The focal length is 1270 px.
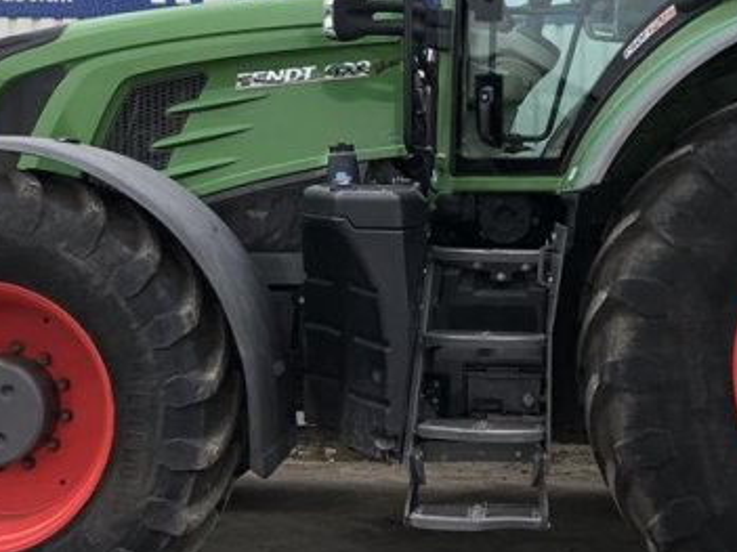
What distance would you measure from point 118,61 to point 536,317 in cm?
159

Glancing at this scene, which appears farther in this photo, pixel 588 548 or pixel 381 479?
pixel 381 479

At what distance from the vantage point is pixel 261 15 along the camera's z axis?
4.13 m

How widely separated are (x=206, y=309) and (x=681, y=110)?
1513 millimetres

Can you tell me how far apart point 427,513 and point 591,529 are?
1.58m

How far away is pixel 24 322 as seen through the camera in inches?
147

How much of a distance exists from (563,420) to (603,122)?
3.04ft

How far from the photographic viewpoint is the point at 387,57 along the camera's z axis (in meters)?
4.09

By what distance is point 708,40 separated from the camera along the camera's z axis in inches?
136

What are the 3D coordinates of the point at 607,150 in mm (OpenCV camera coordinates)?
(653, -343, 3407)

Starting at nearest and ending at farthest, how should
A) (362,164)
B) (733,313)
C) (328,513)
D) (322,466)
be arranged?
1. (733,313)
2. (362,164)
3. (328,513)
4. (322,466)

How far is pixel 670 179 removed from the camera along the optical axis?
3381mm

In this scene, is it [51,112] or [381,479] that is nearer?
[51,112]

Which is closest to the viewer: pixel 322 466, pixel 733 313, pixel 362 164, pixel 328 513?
pixel 733 313

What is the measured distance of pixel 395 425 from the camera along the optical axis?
3.65 m

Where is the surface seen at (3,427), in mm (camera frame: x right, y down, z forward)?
(-1005, 412, 3635)

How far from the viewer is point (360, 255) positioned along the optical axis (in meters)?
3.70

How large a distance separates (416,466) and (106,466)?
0.85 meters

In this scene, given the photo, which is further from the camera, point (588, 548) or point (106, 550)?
point (588, 548)

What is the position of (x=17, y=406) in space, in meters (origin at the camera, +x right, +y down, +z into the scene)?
(-0.97, 0.35, 3.63)

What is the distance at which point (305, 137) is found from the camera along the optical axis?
4.13 m

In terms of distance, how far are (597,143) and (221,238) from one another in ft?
3.69

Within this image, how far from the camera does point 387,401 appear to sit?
3659 millimetres
